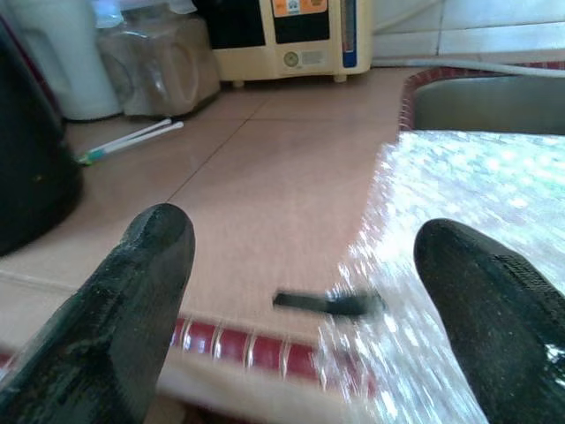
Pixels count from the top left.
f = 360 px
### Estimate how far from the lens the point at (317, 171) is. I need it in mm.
319

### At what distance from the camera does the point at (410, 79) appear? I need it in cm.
48.6

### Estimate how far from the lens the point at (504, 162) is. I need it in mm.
221

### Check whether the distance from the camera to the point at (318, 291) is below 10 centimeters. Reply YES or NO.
NO.

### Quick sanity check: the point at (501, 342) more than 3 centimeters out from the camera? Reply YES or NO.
YES.

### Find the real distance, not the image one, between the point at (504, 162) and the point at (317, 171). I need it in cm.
14.6

